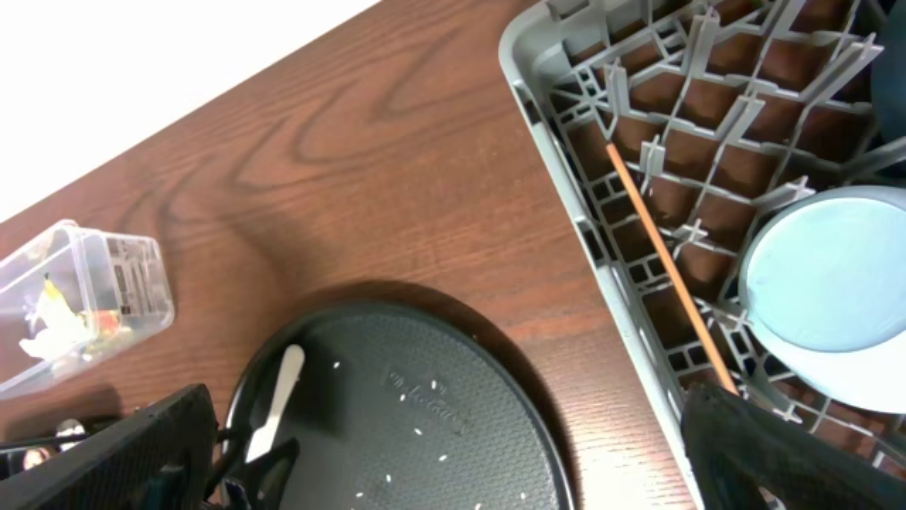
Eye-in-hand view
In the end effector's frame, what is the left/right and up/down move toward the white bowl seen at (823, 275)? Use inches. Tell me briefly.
Move 7.4 in to the right and 1.3 in down.
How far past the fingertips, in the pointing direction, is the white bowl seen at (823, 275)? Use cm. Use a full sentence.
To be level with the white bowl seen at (823, 275), the gripper must still advance 13.3 cm.
